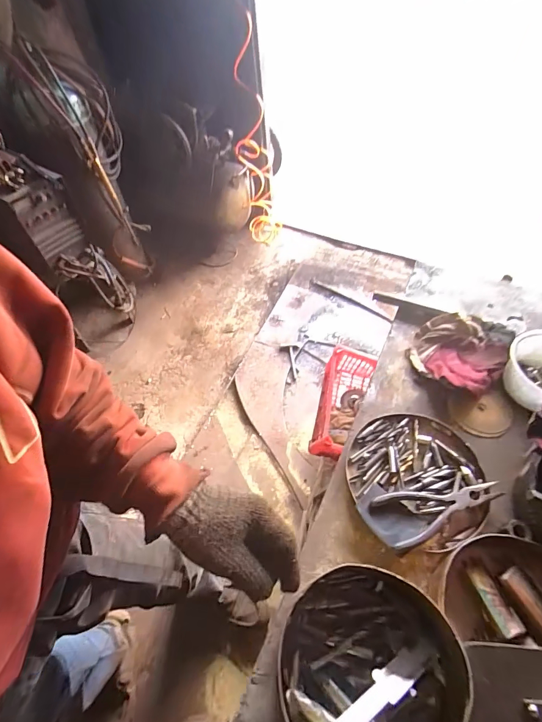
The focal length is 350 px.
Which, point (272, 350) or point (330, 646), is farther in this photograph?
point (272, 350)

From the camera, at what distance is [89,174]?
128.3cm

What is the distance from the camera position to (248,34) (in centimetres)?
116.5

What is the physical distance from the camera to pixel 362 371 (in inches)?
41.93

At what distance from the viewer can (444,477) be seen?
524mm

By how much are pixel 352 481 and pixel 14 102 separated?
1463 millimetres

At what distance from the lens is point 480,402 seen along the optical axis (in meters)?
0.589

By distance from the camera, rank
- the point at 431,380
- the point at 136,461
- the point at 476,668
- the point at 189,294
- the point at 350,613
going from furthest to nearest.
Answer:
the point at 189,294
the point at 431,380
the point at 350,613
the point at 476,668
the point at 136,461

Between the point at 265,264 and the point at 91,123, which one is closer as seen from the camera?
the point at 91,123

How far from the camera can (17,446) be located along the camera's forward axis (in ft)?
0.757

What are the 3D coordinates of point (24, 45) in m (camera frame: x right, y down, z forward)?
(-0.743, -0.950, 1.051)

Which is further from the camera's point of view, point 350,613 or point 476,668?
point 350,613

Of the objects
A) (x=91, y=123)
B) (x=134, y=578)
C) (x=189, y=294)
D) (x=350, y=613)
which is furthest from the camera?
(x=189, y=294)

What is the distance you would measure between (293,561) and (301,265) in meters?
1.559

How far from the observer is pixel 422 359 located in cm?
64.5

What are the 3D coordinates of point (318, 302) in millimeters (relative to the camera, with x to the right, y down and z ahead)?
(219, -270, 1599)

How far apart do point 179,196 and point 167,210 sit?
0.100 metres

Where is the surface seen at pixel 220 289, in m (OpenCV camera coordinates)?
(-0.250, -0.349, 1.714)

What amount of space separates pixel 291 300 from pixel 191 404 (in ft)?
2.139

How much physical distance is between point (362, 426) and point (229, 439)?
825mm

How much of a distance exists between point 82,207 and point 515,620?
1705mm

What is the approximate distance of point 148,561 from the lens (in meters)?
0.541

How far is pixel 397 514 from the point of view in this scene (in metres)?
0.493
